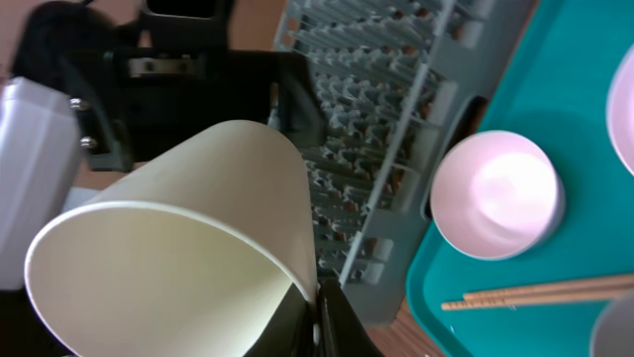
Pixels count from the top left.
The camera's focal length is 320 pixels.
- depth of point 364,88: 0.54 m
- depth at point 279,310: 0.07 m
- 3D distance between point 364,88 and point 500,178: 0.28 m
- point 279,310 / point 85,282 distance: 0.06 m
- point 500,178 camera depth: 0.33 m
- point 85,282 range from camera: 0.10 m
